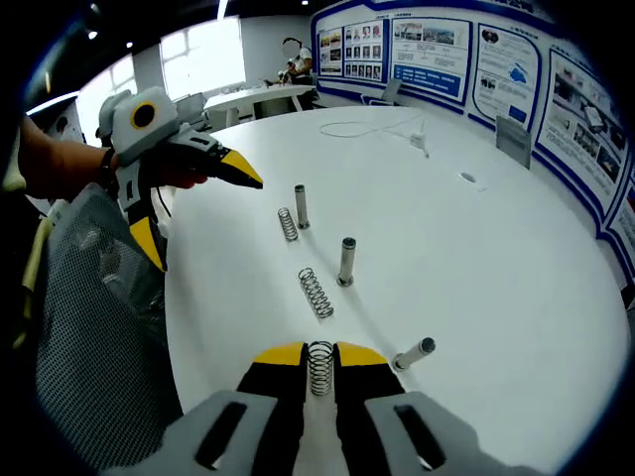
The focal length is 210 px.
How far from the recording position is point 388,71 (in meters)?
1.990

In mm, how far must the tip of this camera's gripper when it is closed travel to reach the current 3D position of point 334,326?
58

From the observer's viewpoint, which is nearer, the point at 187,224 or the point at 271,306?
the point at 271,306

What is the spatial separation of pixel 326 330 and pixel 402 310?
7.6cm

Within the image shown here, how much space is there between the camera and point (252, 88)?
7.785 ft

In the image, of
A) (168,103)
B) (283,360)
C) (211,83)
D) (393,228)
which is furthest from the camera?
(211,83)

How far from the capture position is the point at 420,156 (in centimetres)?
43.2

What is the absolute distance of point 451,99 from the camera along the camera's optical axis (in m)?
1.490

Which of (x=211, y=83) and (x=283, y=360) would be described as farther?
(x=211, y=83)

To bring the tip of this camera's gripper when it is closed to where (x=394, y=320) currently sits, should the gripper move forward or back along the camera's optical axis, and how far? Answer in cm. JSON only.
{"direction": "forward", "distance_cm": 5.6}

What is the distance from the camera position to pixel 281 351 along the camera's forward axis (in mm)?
88

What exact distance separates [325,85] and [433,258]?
454.1cm

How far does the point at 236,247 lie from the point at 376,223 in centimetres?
18.4

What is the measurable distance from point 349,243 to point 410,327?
0.331 feet

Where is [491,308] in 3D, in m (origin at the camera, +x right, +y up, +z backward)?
(0.199, -0.074, -0.176)

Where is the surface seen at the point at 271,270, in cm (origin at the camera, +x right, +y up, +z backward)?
(-5.5, -2.7, -22.5)

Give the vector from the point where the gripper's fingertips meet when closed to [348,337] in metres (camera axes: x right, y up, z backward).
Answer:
(0.021, -0.020, -0.048)

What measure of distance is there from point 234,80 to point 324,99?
6.384ft

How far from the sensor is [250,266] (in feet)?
0.751

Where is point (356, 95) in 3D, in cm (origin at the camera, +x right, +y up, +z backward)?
(59.4, 250.7, -280.9)

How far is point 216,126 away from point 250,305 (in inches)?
110.03

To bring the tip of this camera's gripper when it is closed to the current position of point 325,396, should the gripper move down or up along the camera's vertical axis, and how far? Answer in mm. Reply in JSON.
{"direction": "down", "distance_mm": 61}

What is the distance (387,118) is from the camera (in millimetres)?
677

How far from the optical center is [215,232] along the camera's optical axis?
269 mm

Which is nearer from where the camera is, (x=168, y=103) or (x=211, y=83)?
(x=168, y=103)

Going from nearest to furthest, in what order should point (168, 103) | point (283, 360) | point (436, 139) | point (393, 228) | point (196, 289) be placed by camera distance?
point (283, 360) → point (168, 103) → point (196, 289) → point (393, 228) → point (436, 139)

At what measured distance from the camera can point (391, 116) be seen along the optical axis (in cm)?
71.3
